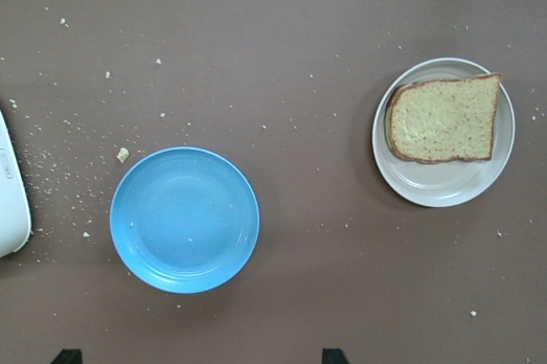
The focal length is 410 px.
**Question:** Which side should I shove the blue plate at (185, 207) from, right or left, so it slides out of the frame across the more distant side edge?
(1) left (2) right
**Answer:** 1

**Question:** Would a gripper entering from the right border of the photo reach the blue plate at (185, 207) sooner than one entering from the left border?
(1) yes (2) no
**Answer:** 2

